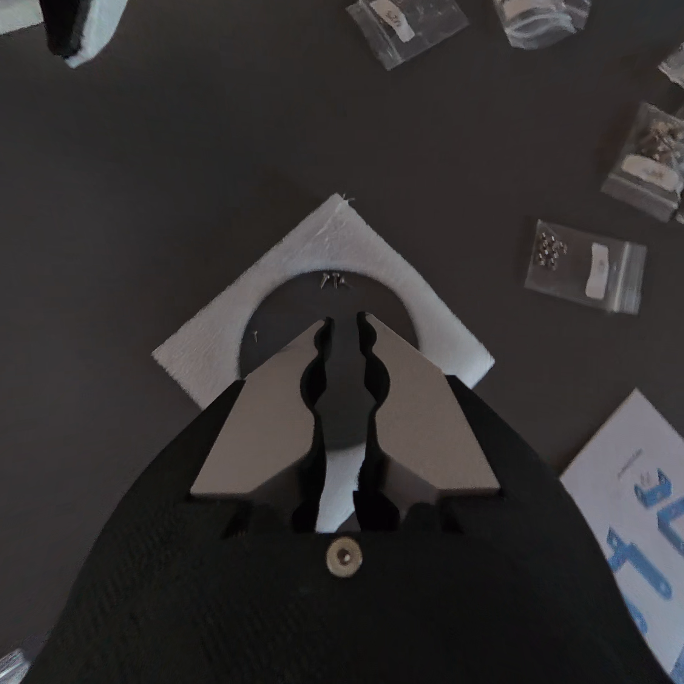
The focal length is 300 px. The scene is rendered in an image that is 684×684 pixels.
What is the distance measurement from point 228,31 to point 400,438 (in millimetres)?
229

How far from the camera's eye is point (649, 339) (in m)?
0.17

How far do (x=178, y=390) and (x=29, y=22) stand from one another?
13.7 cm

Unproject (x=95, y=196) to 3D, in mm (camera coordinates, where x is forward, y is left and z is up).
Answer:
(158, 124, 74)

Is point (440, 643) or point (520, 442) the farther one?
point (520, 442)

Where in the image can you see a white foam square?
(340, 237)

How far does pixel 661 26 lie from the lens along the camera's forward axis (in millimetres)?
185

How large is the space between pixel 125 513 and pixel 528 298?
18.9 centimetres

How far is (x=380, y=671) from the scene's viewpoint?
39 millimetres

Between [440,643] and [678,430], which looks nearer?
[440,643]

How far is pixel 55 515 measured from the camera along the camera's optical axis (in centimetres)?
14.4

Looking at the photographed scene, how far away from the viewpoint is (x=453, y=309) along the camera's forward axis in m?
0.16

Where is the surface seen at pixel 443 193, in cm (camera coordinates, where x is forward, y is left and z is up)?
(16.9, -5.7, 8.3)

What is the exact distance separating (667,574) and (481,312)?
167 mm

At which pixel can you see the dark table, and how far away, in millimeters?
[144, 179], 160 millimeters

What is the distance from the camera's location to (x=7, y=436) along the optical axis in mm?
146

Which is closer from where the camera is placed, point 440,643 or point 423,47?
point 440,643

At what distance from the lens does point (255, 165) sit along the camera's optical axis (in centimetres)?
16.4

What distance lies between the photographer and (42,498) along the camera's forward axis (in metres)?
0.14

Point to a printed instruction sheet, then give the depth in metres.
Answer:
(634, 512), 0.156 metres
